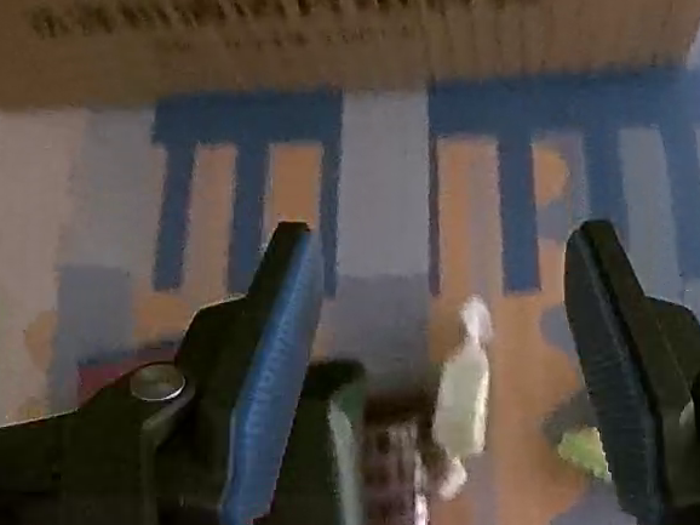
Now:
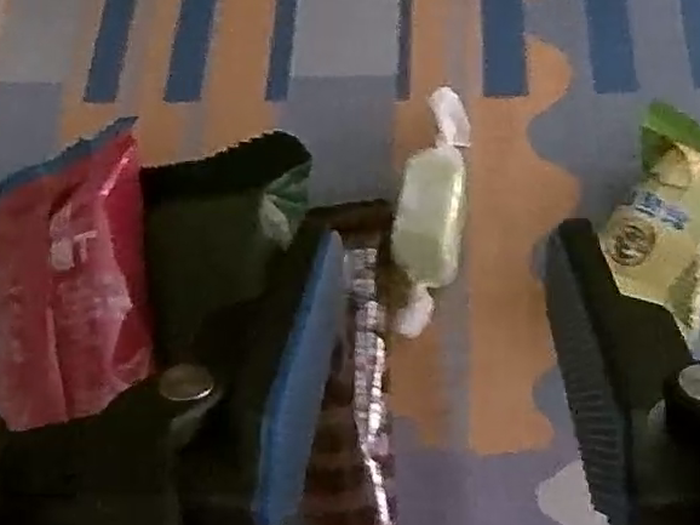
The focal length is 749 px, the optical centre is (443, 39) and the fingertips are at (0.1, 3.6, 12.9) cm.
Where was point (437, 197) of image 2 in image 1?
[468, 392]
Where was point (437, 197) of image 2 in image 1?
[467, 393]
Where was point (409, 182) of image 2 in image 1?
[445, 382]
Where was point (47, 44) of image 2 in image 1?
[112, 232]
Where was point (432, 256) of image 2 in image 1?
[465, 438]
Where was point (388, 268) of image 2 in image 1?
[428, 444]
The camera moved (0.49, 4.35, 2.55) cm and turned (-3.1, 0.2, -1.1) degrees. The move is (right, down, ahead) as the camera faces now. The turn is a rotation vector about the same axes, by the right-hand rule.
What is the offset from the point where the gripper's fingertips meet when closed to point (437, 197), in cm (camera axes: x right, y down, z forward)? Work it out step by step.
Match in image 1: (468, 392)
Lens distortion: too large to triangulate
Estimated depth ≈ 13.6 cm
Right of the camera = (x − centre x) × depth / focal length = (437 − 443) × 13.6 / 749 = -0.1 cm
Down from the camera = (y − centre y) × depth / focal length = (197 − 39) × 13.6 / 749 = 2.9 cm
From the fingertips = (right, down, depth) − fingertips = (-0.1, 2.9, 13.6) − (0.1, 3.6, 12.9) = (-0.2, -0.7, 0.7) cm
Between the fingers? maybe
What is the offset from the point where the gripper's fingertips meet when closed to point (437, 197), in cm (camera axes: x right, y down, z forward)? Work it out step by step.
Match in image 1: (467, 393)
Lens distortion: too large to triangulate
Estimated depth ≈ 13.6 cm
Right of the camera = (x − centre x) × depth / focal length = (437 − 443) × 13.6 / 749 = -0.1 cm
Down from the camera = (y − centre y) × depth / focal length = (197 − 39) × 13.6 / 749 = 2.9 cm
From the fingertips = (right, down, depth) − fingertips = (-0.1, 2.9, 13.6) − (0.1, 3.6, 12.9) = (-0.2, -0.7, 0.7) cm
Between the fingers? maybe
